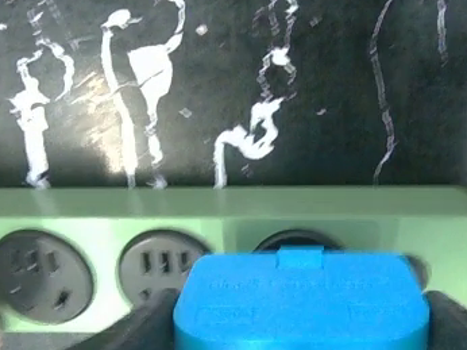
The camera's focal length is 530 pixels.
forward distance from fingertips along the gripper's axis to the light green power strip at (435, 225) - 3.4 centimetres
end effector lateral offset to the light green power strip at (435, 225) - right: 4.4 centimetres
